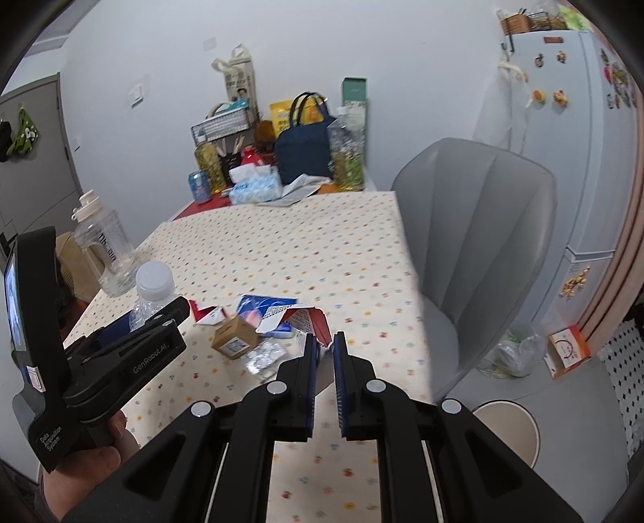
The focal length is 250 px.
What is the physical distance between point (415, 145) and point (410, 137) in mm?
43

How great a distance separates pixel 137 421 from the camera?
0.195 meters

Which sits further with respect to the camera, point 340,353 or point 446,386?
point 446,386

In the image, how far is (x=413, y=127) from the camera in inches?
33.75

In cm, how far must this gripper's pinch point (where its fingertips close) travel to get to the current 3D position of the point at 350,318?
17.2

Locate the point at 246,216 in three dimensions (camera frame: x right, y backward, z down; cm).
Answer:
(-18.9, -58.7, -14.8)

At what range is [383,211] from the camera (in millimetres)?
526

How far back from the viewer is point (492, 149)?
45.4cm

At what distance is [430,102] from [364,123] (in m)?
0.323

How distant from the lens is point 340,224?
19.33 inches

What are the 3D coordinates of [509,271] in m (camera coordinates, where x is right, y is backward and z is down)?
(0.370, -0.385, -0.008)

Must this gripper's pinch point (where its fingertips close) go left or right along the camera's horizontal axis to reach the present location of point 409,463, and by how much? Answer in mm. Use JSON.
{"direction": "right", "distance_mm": 20}

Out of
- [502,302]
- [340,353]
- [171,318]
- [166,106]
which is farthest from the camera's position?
[166,106]

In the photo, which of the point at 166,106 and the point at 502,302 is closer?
the point at 502,302

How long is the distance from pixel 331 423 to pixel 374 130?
3.390 ft

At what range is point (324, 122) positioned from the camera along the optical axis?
62.3 centimetres

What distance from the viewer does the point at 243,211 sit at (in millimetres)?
614

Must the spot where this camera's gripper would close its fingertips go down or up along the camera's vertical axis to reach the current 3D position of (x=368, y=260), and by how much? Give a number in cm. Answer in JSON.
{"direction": "up", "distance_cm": 6.0}

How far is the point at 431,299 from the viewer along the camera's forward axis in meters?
0.697

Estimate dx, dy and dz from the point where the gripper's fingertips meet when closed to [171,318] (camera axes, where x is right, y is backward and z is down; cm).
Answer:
(-10.5, -1.6, -0.8)

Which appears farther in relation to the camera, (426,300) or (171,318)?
(426,300)

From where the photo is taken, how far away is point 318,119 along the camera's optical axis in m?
0.729

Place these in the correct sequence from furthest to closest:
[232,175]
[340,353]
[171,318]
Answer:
[232,175] → [171,318] → [340,353]

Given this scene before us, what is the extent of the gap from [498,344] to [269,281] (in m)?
0.934

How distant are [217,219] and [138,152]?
3.059ft

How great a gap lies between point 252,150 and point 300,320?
721 millimetres

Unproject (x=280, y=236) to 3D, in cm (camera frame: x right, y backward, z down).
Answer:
(-8.2, -48.3, -7.8)
